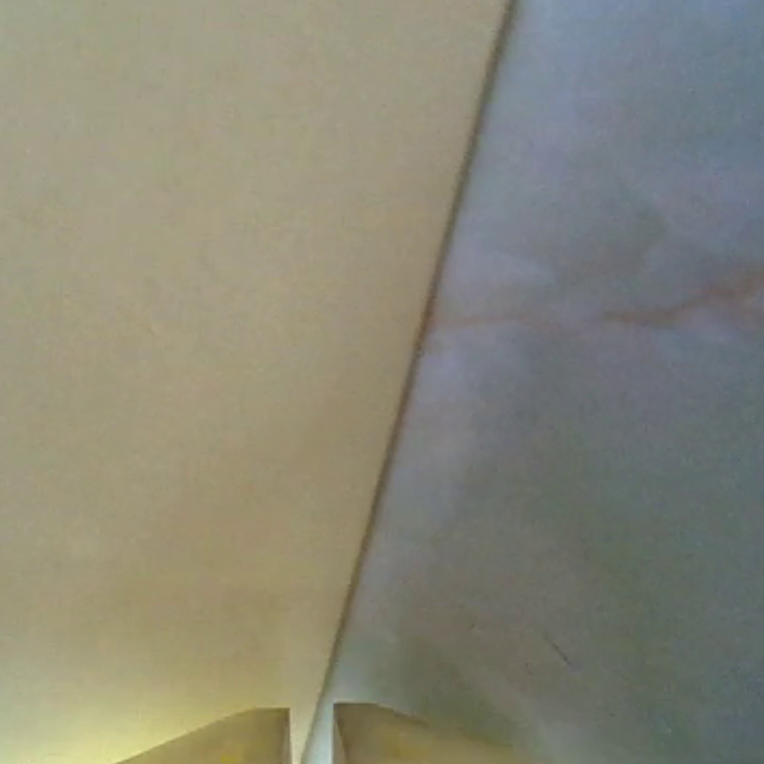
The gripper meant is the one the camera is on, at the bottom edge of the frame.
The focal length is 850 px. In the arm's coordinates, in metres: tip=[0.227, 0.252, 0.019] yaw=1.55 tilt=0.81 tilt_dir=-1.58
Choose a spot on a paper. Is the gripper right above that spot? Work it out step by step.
Paper: pixel (139, 330)
Going straight down, the gripper lands at: (360, 709)
Gap right in the picture: about -0.013 m
Gap up in the picture: about 0.048 m
Picture right, in the arm's axes = (cos(yaw), sin(yaw)) = (cos(1.55), sin(1.55)) = (0.021, 1.000)
Picture up, in the arm's axes = (-sin(yaw), cos(yaw)) = (-1.000, 0.021)
Move = gap right * picture right + gap up * picture up = -0.013 * (0.021, 1.000) + 0.048 * (-1.000, 0.021) = (-0.048, -0.012) m
New position = tip + move = (0.227, 0.252) + (-0.048, -0.012) = (0.179, 0.240) m
Length of the move = sqrt((-0.048)^2 + (-0.012)^2) = 0.049 m
Lined up (within 0.02 m)? 0.049 >= 0.02, so no
